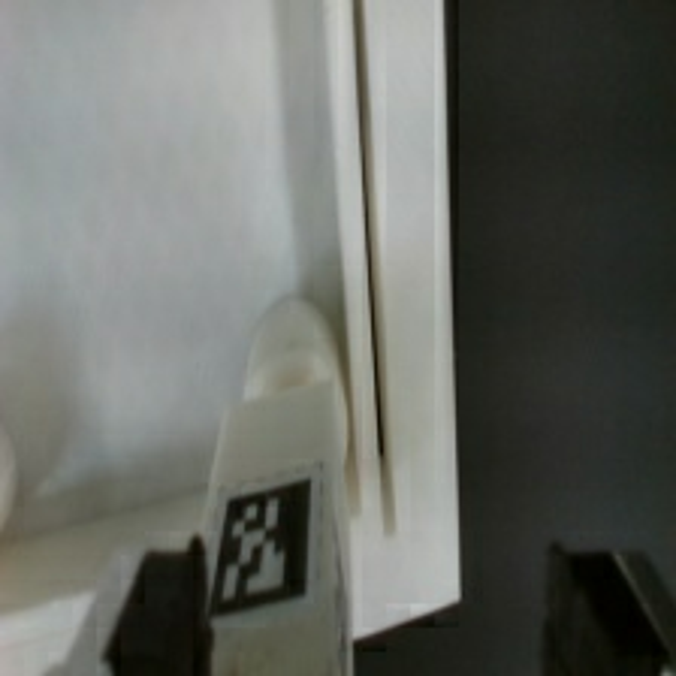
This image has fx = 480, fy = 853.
[request] Estimate the camera's range to the surface at 541,200. Measure in cm. Reply in plain English.
[reply] That's 16.6 cm.
[request] Estimate the distance between the camera and the surface at 596,55. Measure in cm. Reply in plain English.
[reply] Close to 15.8 cm.
[request] Tell me how far into the scene the surface at 583,137 sits, measured from the camera. Measure in cm. Reply in plain English.
[reply] 16.3 cm, roughly.
[request] distance from the surface at 170,230 to the surface at 593,448 in cm? Reply in plain English.
[reply] Just about 16.4 cm.
[request] What is the depth value of the surface at 170,230 in cm? Reply in plain English.
[reply] The camera is 15.6 cm from the surface at 170,230.
